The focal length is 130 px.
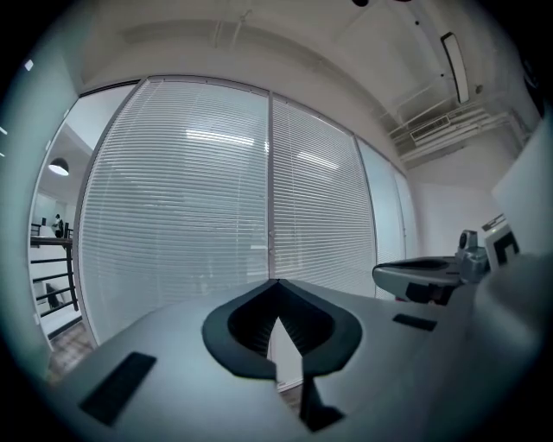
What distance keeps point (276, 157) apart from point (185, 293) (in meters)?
0.92

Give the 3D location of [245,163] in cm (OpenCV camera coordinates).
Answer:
(-18.2, -32.4, 71.4)

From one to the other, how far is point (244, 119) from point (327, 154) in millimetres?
746

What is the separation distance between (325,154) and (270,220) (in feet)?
2.65

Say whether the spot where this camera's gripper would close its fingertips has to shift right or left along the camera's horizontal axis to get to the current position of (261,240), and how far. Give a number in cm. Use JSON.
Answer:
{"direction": "left", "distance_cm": 9.1}

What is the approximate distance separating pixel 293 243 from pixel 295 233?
65 mm

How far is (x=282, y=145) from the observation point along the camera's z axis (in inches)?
34.01

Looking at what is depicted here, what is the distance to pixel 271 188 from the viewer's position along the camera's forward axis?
0.76 metres

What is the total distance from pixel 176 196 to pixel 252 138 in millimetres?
577

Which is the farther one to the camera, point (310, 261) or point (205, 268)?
point (310, 261)

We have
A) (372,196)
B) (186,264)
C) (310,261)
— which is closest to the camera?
(186,264)

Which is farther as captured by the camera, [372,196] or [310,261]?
[372,196]

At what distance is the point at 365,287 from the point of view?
37.70 inches

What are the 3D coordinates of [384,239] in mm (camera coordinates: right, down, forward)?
(1148, 221, 1165)

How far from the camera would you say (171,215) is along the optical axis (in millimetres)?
509

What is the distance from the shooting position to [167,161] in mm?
526

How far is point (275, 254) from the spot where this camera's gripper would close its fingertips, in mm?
596

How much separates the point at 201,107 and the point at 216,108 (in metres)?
0.10

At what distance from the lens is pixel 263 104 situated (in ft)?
2.84

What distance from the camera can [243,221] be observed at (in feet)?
2.15

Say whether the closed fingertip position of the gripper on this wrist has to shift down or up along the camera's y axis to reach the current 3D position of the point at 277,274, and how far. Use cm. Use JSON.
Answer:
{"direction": "down", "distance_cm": 24.5}

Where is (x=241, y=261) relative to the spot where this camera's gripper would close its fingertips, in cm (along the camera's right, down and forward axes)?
(-18.3, 15.4, 50.2)

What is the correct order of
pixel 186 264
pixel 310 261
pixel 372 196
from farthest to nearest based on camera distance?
pixel 372 196 → pixel 310 261 → pixel 186 264

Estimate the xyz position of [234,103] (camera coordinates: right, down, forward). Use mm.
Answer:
(-318, -868, 757)

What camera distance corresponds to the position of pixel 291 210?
30.99 inches

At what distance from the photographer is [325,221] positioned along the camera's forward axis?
0.88m
